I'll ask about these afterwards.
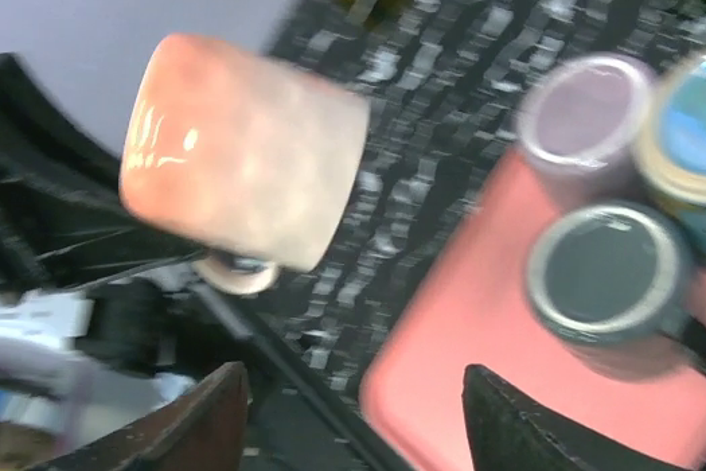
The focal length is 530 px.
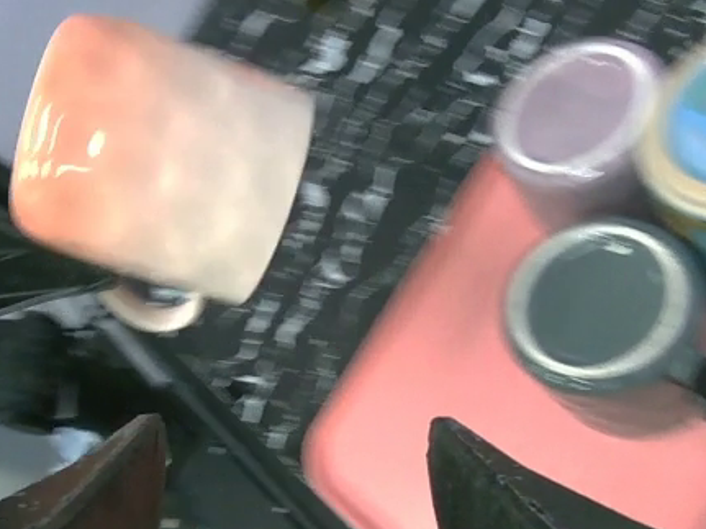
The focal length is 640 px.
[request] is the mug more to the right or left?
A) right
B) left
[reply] B) left
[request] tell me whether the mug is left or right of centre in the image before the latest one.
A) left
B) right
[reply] A) left
